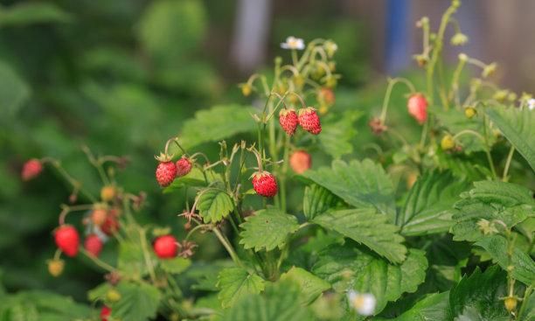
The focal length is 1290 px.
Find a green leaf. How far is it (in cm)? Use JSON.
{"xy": [371, 272], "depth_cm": 52.6}
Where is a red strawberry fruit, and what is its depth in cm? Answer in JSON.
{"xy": [67, 240], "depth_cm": 65.7}
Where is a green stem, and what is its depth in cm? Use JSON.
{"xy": [508, 163], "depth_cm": 54.6}
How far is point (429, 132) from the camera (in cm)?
62.9
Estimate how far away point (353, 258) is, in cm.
53.5
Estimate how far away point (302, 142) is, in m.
0.62
